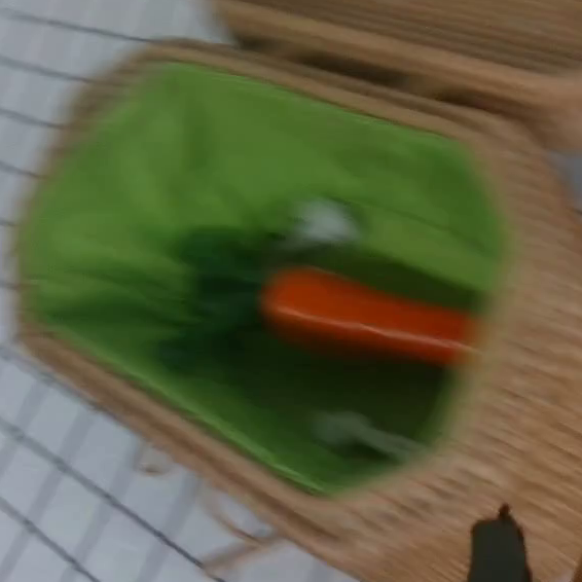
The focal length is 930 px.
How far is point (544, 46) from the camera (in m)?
0.422
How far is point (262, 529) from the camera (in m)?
0.476
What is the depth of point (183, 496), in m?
0.510
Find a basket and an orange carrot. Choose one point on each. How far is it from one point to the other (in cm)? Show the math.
Basket: pixel (534, 451), depth ≈ 34.8 cm
Orange carrot: pixel (323, 310), depth ≈ 45.8 cm
Gap across the image ≈ 10.6 cm
Depth gap = 45.8 − 34.8 = 11.0 cm
Straight-line distance = √(gap across the image² + depth gap²) = √(10.6² + 11.0²) = 15.3 cm
